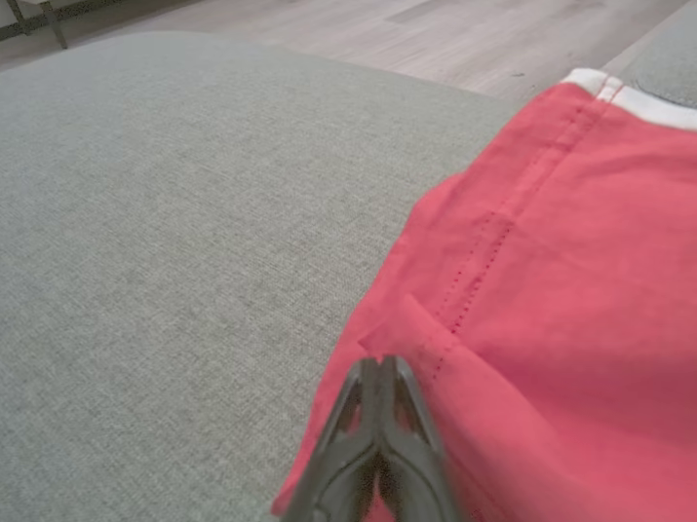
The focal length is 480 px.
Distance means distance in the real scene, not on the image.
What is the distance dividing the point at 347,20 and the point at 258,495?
1799mm

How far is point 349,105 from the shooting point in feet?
0.957

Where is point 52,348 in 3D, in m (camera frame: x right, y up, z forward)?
(-0.100, -0.030, 0.164)

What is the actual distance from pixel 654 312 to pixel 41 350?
18.4 cm

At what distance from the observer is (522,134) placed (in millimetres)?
145

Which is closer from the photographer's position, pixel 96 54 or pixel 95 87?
pixel 95 87

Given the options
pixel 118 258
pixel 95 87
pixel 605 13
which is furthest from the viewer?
pixel 605 13

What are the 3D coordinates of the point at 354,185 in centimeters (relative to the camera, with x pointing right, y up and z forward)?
(0.3, 3.2, 21.6)

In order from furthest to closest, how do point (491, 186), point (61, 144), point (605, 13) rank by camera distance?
1. point (605, 13)
2. point (61, 144)
3. point (491, 186)

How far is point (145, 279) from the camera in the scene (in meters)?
0.183

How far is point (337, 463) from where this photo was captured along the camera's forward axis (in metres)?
0.070

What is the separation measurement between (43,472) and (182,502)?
4.4 centimetres

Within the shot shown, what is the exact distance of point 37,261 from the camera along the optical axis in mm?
203

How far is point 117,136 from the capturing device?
0.285 metres

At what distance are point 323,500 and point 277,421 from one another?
69mm

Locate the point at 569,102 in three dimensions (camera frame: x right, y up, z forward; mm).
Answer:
(68, 48, 153)

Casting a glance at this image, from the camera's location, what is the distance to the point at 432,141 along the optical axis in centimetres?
24.5

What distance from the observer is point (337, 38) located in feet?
5.204

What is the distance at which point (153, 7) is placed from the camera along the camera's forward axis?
203.4 centimetres

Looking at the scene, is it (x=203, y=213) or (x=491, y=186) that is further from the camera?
(x=203, y=213)

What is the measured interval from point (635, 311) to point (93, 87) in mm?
379

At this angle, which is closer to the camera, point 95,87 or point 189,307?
point 189,307

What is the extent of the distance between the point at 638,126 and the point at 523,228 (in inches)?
2.18
